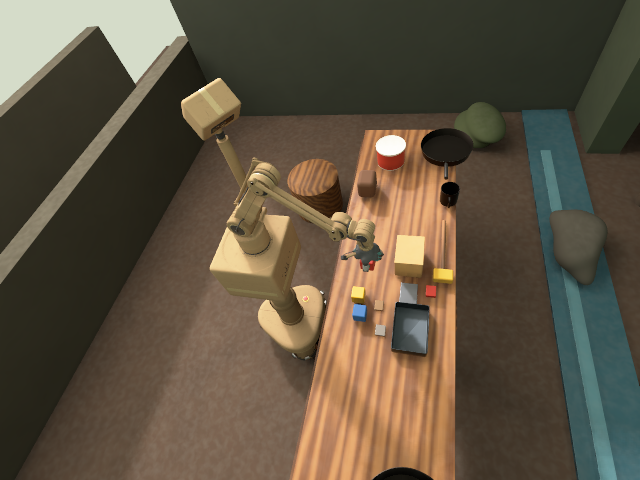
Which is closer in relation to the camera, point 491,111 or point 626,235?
point 626,235

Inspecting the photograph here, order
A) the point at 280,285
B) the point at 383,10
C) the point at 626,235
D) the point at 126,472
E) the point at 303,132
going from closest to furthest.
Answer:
1. the point at 280,285
2. the point at 126,472
3. the point at 626,235
4. the point at 383,10
5. the point at 303,132

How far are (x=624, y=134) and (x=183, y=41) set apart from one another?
4273 mm

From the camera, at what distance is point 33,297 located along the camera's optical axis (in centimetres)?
246.3

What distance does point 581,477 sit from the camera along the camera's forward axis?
1.920m

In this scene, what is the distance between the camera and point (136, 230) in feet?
10.910

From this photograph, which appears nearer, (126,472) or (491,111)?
(126,472)

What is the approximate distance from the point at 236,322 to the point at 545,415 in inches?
84.78

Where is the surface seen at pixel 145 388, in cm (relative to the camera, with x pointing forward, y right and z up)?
(264.4, -128.9, -109.7)

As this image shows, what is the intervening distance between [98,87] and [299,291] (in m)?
3.777

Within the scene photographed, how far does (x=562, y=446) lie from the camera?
2030 mm

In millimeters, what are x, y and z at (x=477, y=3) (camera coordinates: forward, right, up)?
(2936, 1291, 1939)

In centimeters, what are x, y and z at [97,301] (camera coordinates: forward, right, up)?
(296.9, -184.5, -51.0)

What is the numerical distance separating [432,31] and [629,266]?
2.452 meters

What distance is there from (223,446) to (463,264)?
2136 mm

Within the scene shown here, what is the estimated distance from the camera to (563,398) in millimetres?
2161

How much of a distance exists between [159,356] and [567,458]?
2753 millimetres

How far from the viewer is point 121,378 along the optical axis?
107.16 inches

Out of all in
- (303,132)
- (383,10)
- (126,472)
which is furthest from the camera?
(303,132)

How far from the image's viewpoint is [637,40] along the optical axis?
2531 millimetres

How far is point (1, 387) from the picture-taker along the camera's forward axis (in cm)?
231.0

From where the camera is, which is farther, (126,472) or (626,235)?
(626,235)

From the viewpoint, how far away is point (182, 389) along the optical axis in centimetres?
259.3
